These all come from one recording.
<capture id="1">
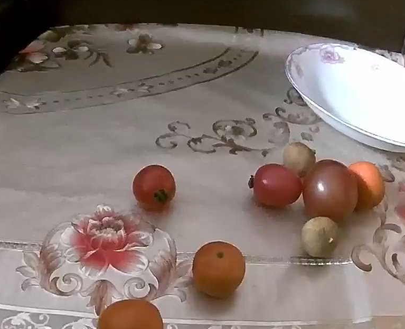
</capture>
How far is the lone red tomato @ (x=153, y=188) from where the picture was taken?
25.1 cm
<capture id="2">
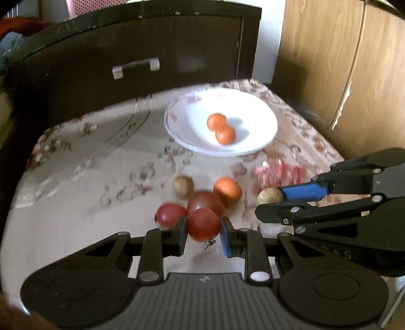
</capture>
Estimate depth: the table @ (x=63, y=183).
23.6 cm
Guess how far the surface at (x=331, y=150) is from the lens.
29.3 cm
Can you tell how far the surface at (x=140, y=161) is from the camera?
27.2 cm
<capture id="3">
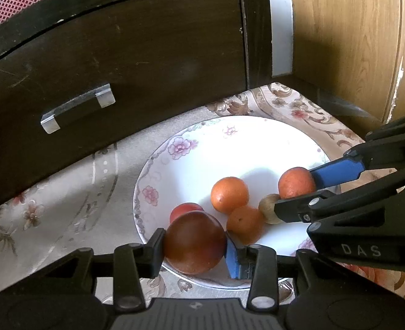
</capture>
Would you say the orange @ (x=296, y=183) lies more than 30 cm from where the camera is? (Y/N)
N
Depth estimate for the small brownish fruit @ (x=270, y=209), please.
17.3 cm
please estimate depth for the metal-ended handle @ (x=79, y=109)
22.2 cm
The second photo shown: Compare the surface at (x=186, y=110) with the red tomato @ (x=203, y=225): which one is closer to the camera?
The red tomato @ (x=203, y=225)
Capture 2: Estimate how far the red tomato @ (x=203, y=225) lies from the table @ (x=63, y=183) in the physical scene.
24.0 cm
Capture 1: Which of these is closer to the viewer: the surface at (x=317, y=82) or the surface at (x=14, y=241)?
The surface at (x=14, y=241)
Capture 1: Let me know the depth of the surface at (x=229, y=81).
40.8 cm
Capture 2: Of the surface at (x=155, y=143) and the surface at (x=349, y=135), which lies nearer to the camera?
The surface at (x=155, y=143)
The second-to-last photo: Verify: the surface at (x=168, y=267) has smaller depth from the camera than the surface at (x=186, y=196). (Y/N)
Y
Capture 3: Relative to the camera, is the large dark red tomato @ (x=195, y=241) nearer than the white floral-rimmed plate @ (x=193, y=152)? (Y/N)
Y
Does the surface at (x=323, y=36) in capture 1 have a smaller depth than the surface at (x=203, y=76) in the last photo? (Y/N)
N
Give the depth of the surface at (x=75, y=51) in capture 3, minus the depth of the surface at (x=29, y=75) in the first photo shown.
-18.8 cm
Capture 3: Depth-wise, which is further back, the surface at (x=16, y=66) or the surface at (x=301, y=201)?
The surface at (x=16, y=66)
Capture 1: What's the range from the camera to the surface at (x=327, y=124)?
37.0 cm
